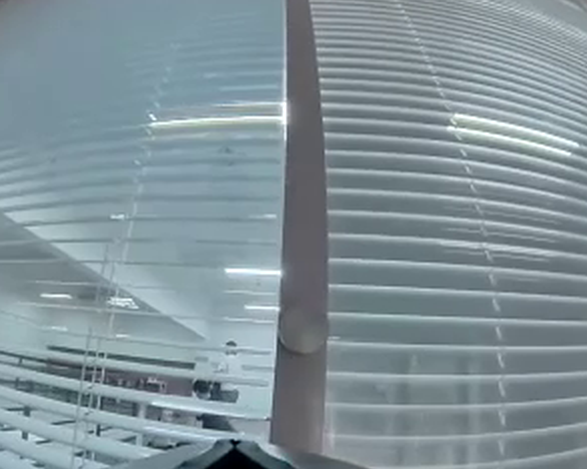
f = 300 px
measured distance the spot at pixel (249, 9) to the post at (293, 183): 33.8 cm.
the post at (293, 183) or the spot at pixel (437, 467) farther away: The post at (293, 183).
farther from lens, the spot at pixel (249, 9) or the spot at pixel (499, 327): The spot at pixel (249, 9).
